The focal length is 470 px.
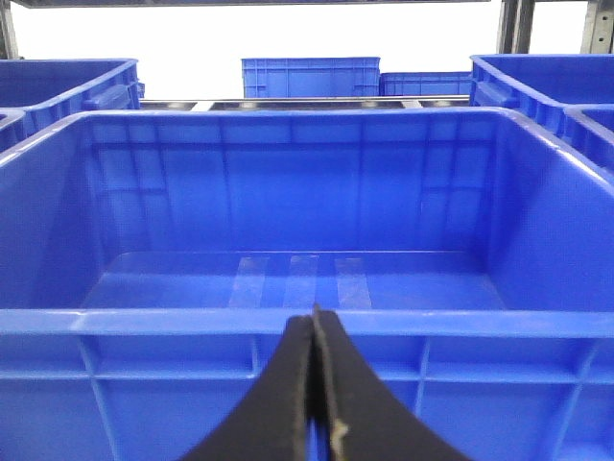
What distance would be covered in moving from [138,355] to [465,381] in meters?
0.133

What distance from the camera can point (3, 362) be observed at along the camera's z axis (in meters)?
0.194

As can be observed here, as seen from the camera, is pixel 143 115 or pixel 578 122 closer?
pixel 578 122

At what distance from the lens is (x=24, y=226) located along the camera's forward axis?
358 millimetres

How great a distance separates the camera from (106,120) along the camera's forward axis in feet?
1.482

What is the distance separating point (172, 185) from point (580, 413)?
15.55 inches

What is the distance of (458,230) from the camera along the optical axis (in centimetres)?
48.7

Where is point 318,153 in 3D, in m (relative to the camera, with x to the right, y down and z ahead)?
(0.007, -0.065, 0.457)

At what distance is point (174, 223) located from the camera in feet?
1.633

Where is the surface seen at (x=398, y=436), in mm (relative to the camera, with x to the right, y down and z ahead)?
(12, 30, 66)

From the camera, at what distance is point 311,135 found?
45.0cm

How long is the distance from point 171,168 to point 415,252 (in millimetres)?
267

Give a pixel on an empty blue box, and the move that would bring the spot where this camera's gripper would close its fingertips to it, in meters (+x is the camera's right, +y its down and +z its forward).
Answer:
[307, 279], offset (-0.004, 0.026, 0.346)

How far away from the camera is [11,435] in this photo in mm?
218

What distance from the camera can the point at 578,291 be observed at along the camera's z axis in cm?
31.3

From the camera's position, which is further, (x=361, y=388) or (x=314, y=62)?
(x=314, y=62)

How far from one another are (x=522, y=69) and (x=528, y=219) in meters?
0.408

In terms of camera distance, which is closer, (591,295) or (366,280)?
(591,295)
